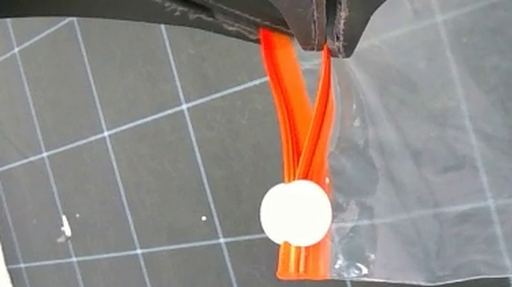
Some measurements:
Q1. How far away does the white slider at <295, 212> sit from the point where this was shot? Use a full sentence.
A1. The camera depth at the white slider at <295, 212> is 12.1 centimeters.

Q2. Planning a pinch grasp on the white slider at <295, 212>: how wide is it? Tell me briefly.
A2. The white slider at <295, 212> is approximately 1.6 centimeters in width.

